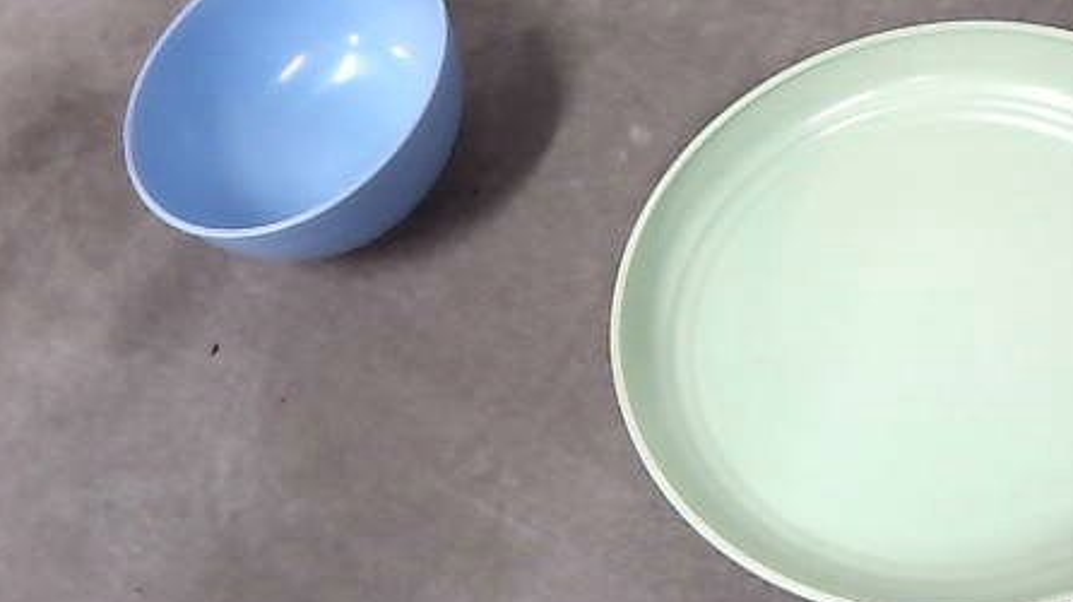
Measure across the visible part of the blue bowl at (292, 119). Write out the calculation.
Real span ≈ 13.2 cm
Edge pixels: (124, 144), (458, 61)
Span in the image = √((458 − 124)² + (144 − 61)²) = 344 px
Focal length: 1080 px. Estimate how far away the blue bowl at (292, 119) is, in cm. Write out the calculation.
Depth = focal length × real span ÷ span in the image = 1080 × 13.2 ÷ 344 = 41.4 cm
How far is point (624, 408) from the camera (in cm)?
34.8
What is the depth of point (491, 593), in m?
0.36
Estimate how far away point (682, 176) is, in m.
0.37
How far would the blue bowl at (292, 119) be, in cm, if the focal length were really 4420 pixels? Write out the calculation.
Depth = focal length × real span ÷ span in the image = 4420 × 13.2 ÷ 344 = 169.6 cm
